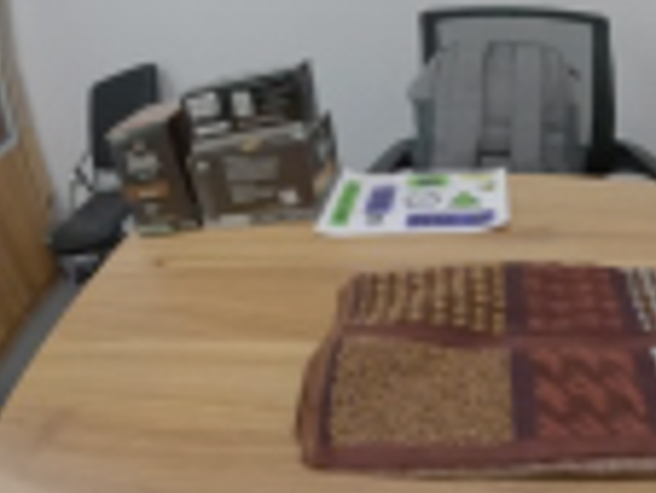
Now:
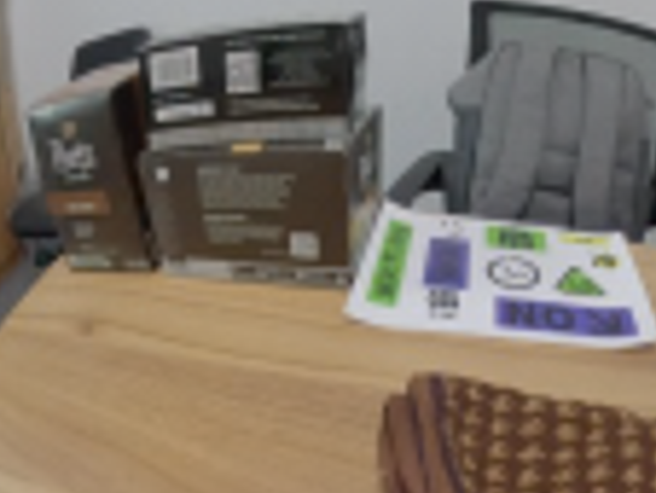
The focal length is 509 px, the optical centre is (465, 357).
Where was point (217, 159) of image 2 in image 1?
[234, 153]
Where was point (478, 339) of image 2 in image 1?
[393, 234]
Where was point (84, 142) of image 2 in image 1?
[151, 152]
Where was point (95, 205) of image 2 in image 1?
[159, 191]
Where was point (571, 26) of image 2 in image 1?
[504, 20]
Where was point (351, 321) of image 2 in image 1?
[318, 235]
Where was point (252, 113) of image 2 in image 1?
[251, 125]
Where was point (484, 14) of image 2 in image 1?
[432, 22]
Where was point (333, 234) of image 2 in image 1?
[304, 188]
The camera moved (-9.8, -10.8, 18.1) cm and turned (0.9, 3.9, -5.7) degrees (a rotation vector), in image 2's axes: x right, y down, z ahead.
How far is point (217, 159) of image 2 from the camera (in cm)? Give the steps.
Match in image 1: (234, 153)
Lens distortion: too large to triangulate
Depth: about 25.6 cm
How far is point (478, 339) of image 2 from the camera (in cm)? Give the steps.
Match in image 1: (393, 234)
Lens distortion: small
Without the rotation = (393, 234) rotated by (-0.9, -3.9, 5.7) degrees = (370, 233)
Disparity in x = 370 - 478 = -108 px
Pixels from centre = 370 - 465 = -95 px
Depth = (focal length * move right - pixels from centre * move ahead) / disparity = (509 * (-9.8) - (-95) * 18.1) / (-108) = (-4988.2 - (-1719.5)) / (-108) = -3268.7 / (-108) = 30.3 cm
